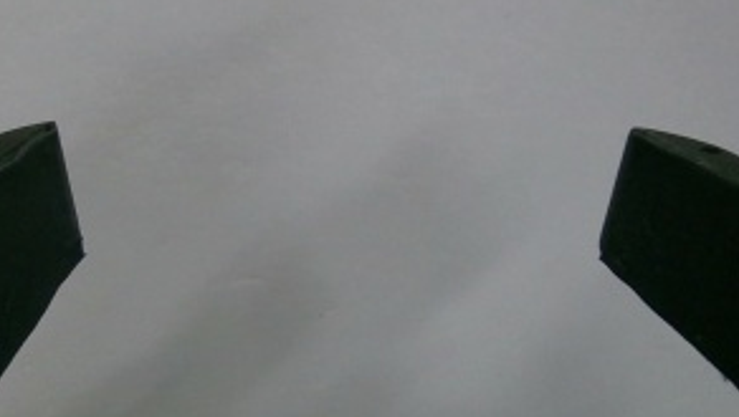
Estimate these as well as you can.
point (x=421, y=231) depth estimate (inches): 6.4
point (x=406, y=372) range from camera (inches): 5.8
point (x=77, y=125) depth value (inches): 6.2
